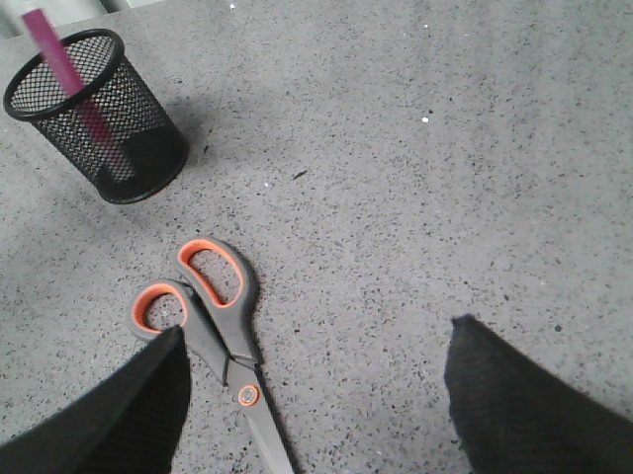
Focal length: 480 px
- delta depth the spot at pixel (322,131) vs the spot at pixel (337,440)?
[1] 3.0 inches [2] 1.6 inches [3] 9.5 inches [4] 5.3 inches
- [4]
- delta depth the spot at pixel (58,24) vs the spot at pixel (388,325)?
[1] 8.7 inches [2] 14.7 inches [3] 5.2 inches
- [2]
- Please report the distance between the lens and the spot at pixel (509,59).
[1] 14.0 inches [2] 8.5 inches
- [1]
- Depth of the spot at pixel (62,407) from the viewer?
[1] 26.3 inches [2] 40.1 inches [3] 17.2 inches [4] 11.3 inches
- [4]
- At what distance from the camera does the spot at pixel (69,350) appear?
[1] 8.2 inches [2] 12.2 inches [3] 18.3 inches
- [2]
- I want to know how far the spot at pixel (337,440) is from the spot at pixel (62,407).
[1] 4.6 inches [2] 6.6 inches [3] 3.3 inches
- [2]
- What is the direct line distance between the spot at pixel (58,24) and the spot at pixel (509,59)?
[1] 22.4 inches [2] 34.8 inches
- [1]
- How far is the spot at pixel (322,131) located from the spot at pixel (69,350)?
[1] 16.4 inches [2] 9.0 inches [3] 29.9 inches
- [2]
